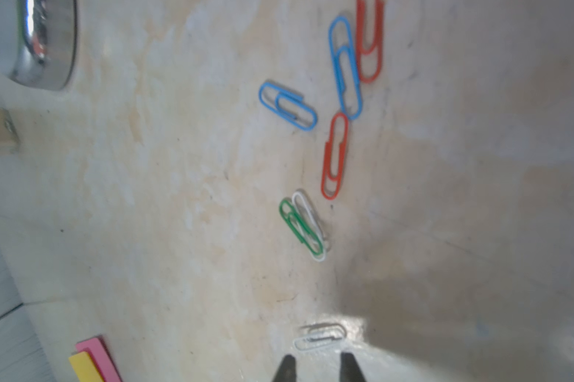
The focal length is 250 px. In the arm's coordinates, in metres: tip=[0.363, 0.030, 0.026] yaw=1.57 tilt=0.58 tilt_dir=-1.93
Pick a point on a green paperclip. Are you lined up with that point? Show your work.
Green paperclip: at (293, 219)
Going straight down, the gripper lands at: (337, 338)
Offset right in the picture: about -0.023 m
Offset up in the picture: about 0.046 m
Picture right, in the arm's axes = (cos(yaw), sin(yaw)) = (cos(1.57), sin(1.57)) = (0.001, 1.000)
Picture up, in the arm's axes = (-sin(yaw), cos(yaw)) = (-1.000, 0.001)
Move = offset right * picture right + offset up * picture up = -0.023 * (0.001, 1.000) + 0.046 * (-1.000, 0.001) = (-0.046, -0.023) m
New position = tip + move = (0.363, 0.030) + (-0.046, -0.023) = (0.317, 0.007) m
Length of the move = sqrt((-0.046)^2 + (-0.023)^2) = 0.051 m
Lined up (within 0.02 m)? 0.051 >= 0.02, so no
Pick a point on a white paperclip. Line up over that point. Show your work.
White paperclip: at (300, 194)
Going straight down, the gripper lands at: (337, 338)
Offset right in the picture: about -0.018 m
Offset up in the picture: about 0.056 m
Picture right, in the arm's axes = (cos(yaw), sin(yaw)) = (cos(1.57), sin(1.57)) = (0.001, 1.000)
Picture up, in the arm's axes = (-sin(yaw), cos(yaw)) = (-1.000, 0.001)
Move = offset right * picture right + offset up * picture up = -0.018 * (0.001, 1.000) + 0.056 * (-1.000, 0.001) = (-0.056, -0.018) m
New position = tip + move = (0.363, 0.030) + (-0.056, -0.018) = (0.307, 0.012) m
Length of the move = sqrt((-0.056)^2 + (-0.018)^2) = 0.059 m
Already lined up (within 0.02 m)? 0.059 >= 0.02, so no
